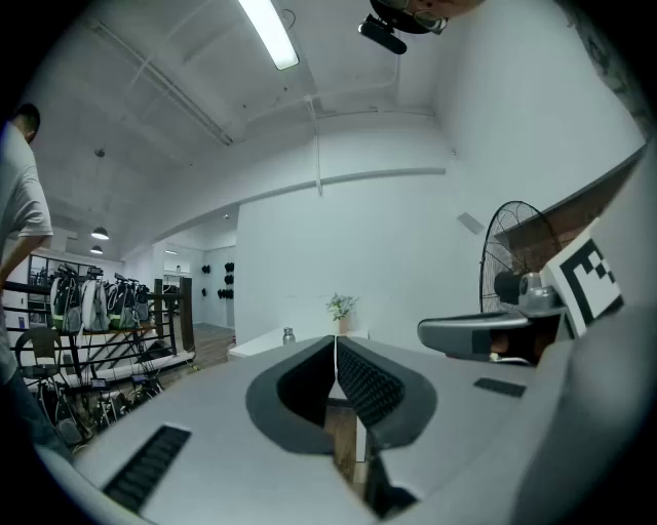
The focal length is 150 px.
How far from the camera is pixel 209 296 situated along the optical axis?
423.0 centimetres

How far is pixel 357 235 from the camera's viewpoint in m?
1.271

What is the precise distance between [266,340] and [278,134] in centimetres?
227.4

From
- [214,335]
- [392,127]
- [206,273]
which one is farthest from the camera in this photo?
[206,273]

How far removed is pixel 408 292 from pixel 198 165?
3707 mm

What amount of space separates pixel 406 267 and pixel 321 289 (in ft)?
2.320

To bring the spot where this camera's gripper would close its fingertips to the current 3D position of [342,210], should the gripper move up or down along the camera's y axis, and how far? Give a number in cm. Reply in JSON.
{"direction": "up", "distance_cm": 49.5}

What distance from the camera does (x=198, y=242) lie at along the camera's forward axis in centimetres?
413.6

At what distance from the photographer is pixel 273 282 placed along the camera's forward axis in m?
1.410

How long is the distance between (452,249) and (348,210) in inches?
36.62

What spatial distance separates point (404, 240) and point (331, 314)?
2.790ft

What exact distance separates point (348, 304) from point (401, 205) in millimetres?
919

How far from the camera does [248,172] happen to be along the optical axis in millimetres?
1625

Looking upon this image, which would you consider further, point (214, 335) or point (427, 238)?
point (214, 335)

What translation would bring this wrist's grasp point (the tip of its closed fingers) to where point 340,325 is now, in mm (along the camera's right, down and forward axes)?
(66, 434, 1002)

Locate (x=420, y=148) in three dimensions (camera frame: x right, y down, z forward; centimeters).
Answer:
(85.7, -107.6, 116.6)

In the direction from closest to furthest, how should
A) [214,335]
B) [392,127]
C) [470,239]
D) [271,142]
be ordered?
[470,239] < [392,127] < [271,142] < [214,335]

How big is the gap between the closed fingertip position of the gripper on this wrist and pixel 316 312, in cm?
123.1

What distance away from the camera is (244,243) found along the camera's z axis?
1.553 m

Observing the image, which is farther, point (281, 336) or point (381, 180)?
point (381, 180)

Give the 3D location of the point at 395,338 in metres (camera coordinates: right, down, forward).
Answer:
(0.512, 0.616, 1.092)

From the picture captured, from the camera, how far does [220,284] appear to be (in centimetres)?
414.5

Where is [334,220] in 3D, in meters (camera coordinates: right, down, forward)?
(0.033, -0.350, 1.337)

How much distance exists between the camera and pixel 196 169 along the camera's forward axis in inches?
80.51

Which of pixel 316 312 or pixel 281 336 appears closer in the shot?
pixel 281 336

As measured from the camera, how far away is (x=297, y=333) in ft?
3.818

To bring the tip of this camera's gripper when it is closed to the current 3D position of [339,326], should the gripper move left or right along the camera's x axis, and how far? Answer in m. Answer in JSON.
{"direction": "right", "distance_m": 0.059}
